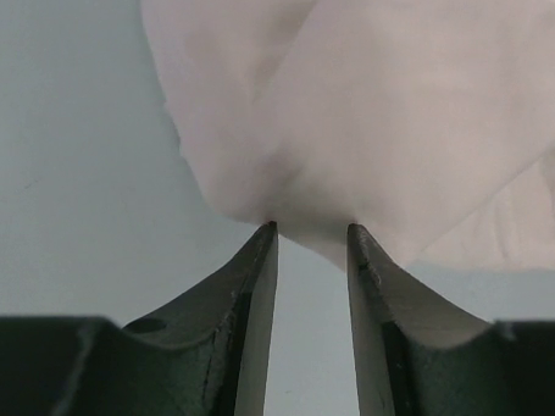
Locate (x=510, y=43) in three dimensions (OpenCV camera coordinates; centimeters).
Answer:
(7.5, -5.3, 14.5)

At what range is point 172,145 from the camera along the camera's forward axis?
0.216m

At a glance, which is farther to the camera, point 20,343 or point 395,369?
point 395,369

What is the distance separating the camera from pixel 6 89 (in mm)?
212

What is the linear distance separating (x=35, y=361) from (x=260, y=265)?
0.248 feet

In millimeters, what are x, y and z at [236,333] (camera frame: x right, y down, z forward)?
(-6, 19, 76)

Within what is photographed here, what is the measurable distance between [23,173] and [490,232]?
0.689 feet

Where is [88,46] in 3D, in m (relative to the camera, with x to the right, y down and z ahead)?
(-0.081, -0.070, 0.208)

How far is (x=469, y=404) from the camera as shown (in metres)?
0.042

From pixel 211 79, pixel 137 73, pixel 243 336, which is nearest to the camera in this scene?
pixel 243 336

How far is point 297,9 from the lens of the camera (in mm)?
186

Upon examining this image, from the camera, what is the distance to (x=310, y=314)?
22.8 centimetres

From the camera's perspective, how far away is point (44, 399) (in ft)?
0.111

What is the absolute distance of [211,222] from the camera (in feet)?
0.728

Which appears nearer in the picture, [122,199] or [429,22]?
[429,22]

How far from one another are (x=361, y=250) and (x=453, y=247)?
108 millimetres

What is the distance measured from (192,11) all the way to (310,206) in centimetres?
9.5

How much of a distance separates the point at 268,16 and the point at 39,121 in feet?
0.364

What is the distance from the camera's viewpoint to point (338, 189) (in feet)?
0.505

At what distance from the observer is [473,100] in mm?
149

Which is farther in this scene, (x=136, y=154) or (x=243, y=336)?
(x=136, y=154)

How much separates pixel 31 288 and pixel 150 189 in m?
0.071

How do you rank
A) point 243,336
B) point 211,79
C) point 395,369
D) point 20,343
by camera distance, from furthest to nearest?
point 211,79, point 243,336, point 395,369, point 20,343
